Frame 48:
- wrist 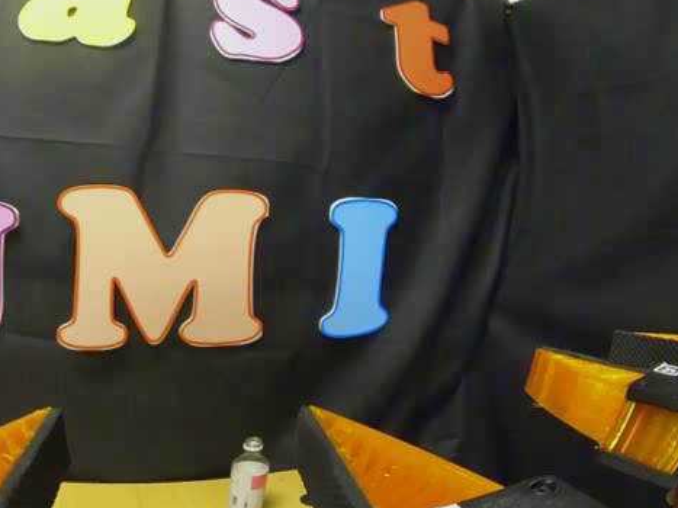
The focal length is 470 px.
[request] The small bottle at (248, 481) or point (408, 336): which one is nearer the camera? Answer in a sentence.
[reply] Of the small bottle at (248, 481) and point (408, 336), the camera is closer to the small bottle at (248, 481).
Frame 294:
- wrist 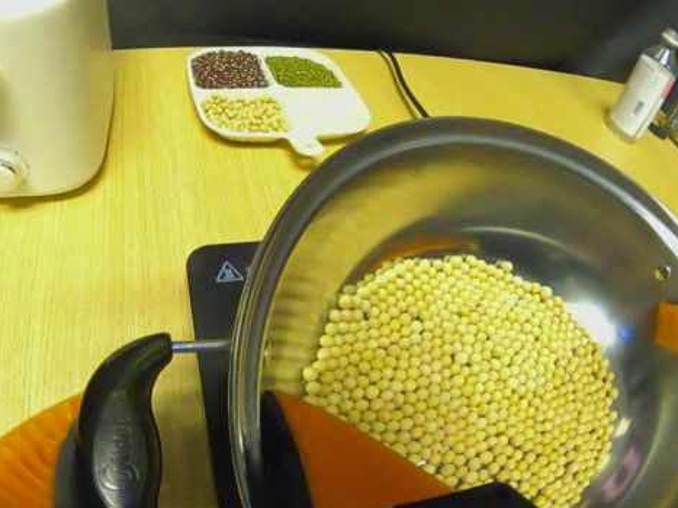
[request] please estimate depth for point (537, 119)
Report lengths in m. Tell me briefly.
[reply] Point (537, 119) is at a depth of 0.518m.
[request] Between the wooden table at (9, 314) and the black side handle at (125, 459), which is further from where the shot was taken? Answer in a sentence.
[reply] When the black side handle at (125, 459) and the wooden table at (9, 314) are compared by camera distance, the farther is the wooden table.
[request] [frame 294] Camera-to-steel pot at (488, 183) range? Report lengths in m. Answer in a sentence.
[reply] Measured from the camera, the steel pot at (488, 183) is 0.224m away.
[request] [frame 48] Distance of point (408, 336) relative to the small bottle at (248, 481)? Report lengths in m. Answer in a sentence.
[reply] A straight line from the small bottle at (248, 481) to point (408, 336) would be 0.458m long.
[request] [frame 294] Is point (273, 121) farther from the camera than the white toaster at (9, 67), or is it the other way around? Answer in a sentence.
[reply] Comparing how far point (273, 121) and the white toaster at (9, 67) are from the camera, the farther is point (273, 121).
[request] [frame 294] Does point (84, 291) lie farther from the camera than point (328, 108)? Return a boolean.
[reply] False
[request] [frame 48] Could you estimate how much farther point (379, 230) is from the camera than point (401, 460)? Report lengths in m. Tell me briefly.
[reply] The front-to-back separation from point (401, 460) back to point (379, 230) is 0.782m.
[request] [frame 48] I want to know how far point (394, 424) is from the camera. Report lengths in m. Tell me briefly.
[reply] The distance from the camera to point (394, 424) is 0.973m.
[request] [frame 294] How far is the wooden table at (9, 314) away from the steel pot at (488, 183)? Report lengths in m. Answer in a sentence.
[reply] The real-world distance between the wooden table at (9, 314) and the steel pot at (488, 183) is approximately 0.267m.
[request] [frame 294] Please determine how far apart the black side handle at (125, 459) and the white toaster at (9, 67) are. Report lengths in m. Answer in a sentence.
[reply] Measured in 3D, the distance from the black side handle at (125, 459) to the white toaster at (9, 67) is 0.219m.
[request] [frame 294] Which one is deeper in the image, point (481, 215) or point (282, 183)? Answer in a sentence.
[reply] Seen from the camera, of point (282, 183) and point (481, 215) the further one is point (282, 183).
